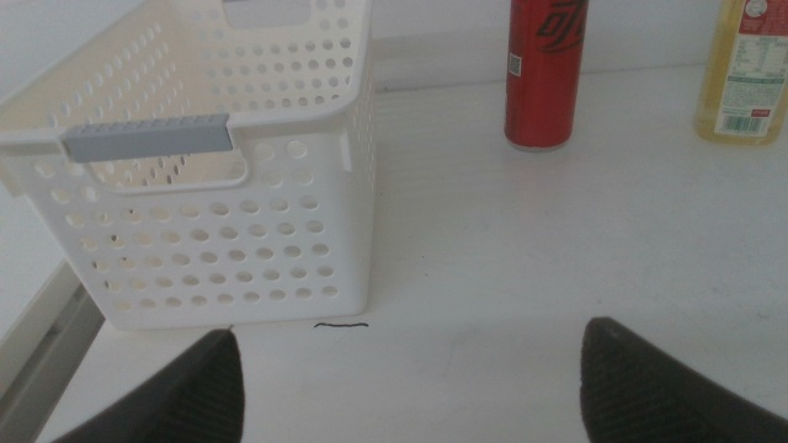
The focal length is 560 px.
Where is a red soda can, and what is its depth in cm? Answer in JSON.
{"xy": [548, 20], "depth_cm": 39.2}
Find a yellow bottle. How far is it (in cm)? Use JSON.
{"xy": [740, 115], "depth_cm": 41.9}
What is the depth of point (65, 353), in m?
0.349
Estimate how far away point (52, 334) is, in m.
0.363
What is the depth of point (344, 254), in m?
0.300
